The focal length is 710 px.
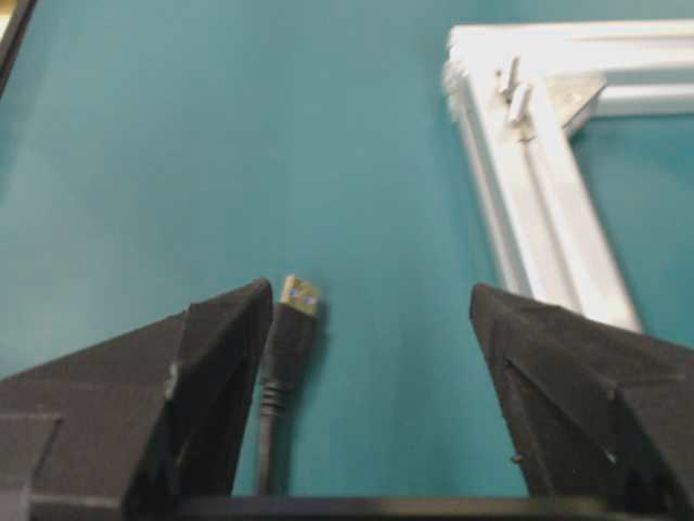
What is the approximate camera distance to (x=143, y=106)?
0.30 m

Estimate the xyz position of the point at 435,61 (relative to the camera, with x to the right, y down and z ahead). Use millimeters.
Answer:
(43, -97, 325)

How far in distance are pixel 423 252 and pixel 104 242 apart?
4.69 inches

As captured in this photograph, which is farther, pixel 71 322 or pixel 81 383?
pixel 71 322

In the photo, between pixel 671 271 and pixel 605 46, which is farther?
pixel 605 46

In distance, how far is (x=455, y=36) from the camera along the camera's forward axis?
0.972 ft

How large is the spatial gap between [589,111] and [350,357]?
0.14m

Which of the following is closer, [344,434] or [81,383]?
[81,383]

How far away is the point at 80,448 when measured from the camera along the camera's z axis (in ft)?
0.23

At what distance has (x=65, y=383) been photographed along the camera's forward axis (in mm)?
82

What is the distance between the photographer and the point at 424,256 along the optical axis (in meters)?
0.26

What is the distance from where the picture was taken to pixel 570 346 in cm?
10.1

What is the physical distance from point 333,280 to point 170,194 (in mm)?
75

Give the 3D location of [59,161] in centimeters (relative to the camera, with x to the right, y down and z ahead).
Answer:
(-11.5, -4.4, 28.6)

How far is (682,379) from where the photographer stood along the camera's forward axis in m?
0.09

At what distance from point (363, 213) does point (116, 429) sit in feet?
0.68

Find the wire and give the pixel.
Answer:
(284, 347)

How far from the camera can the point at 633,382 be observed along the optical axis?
0.09 meters
